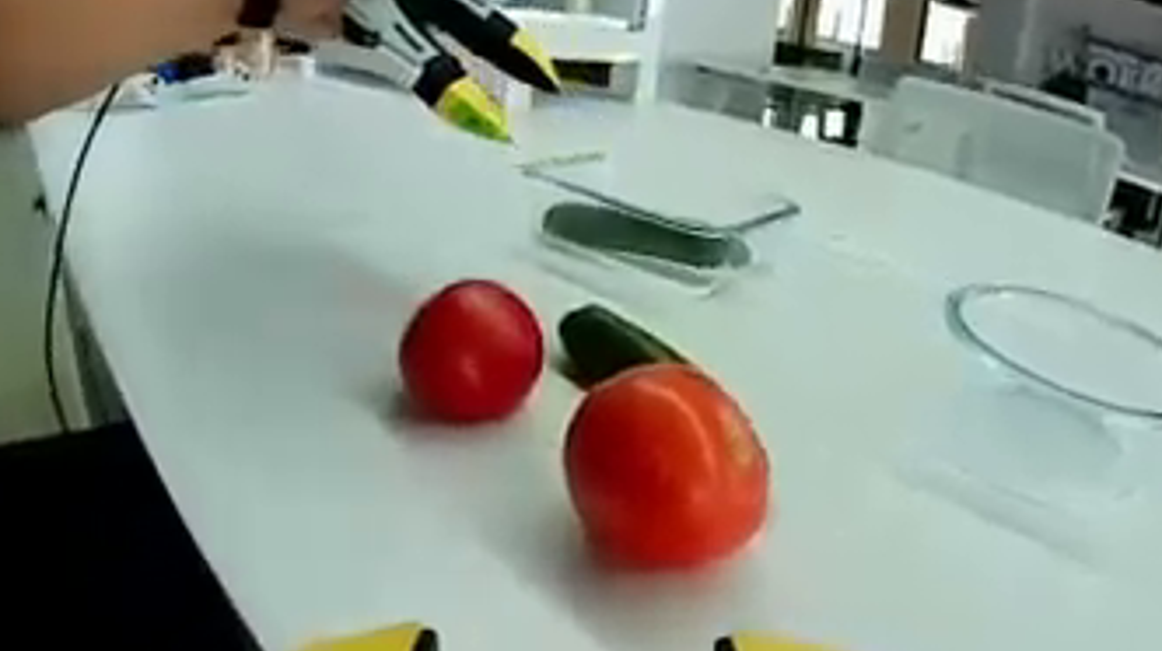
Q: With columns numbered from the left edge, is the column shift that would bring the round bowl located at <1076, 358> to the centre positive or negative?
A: Negative
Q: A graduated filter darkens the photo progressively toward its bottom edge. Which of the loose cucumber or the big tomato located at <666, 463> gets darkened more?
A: The big tomato
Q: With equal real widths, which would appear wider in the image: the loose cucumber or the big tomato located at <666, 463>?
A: The big tomato
